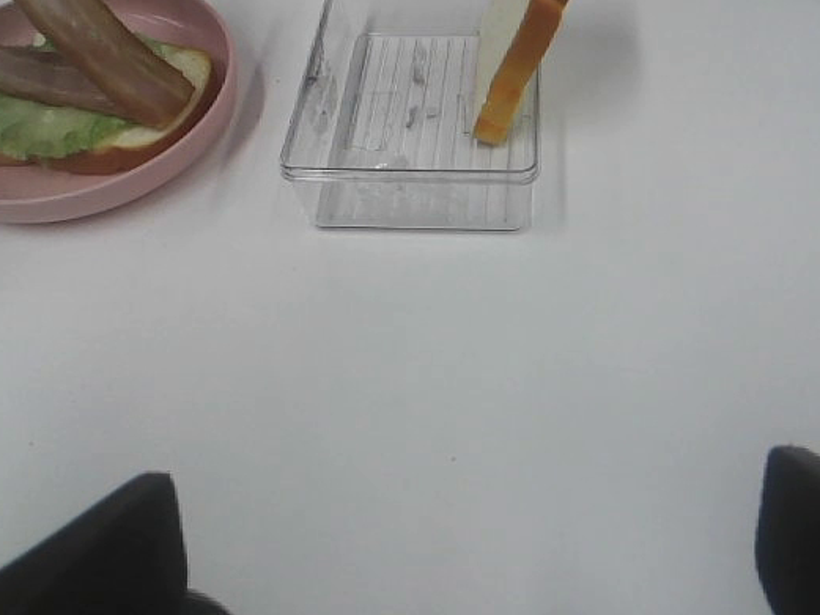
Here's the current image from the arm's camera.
Q1. If the end effector travels 10 centimeters straight along where it's pointed, does it stop short of the bread slice at (521, 21)?
A1. Yes.

Q2. How do I reposition the tool tip sideways and up or down so it's aimed at the bread slice at (521, 21)? Reply in plain English.
A2. Translate 3.9 centimeters to the right and 6.7 centimeters up.

Q3. L/R offset to the plate at (0, 194) from the tips? Reply in plain English.
A3. I'd say 25.0 centimeters to the left.

Q4. Would the hand remain short of the plate at (0, 194) following a 70 centimeters forward move along its axis?
A4. No.

